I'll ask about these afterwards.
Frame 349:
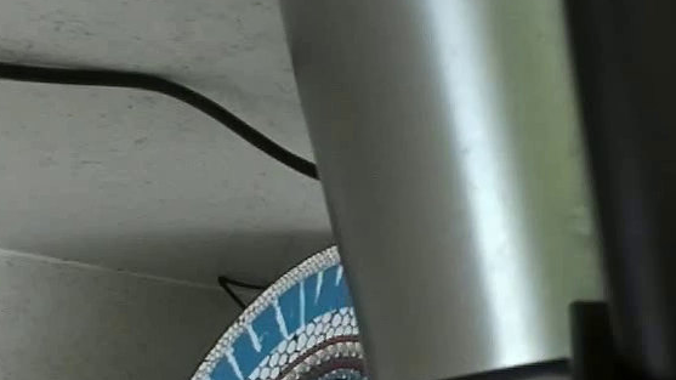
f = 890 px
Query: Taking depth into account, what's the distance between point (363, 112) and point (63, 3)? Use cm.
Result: 21.8 centimeters
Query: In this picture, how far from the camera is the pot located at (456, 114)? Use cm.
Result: 17.6 centimeters
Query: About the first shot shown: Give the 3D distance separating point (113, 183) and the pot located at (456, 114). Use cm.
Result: 41.3 centimeters
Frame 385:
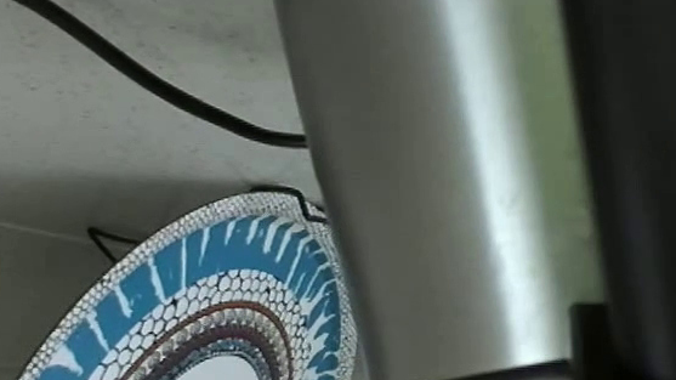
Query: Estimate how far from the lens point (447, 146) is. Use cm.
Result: 18.0 centimeters
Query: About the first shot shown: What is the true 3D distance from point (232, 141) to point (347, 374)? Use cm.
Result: 30.5 centimeters
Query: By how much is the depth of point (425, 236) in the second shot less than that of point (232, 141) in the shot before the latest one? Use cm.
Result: 33.2 centimeters
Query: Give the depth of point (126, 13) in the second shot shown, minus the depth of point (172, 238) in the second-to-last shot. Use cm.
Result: -28.3 centimeters
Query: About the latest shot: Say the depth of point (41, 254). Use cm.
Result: 70.6 centimeters
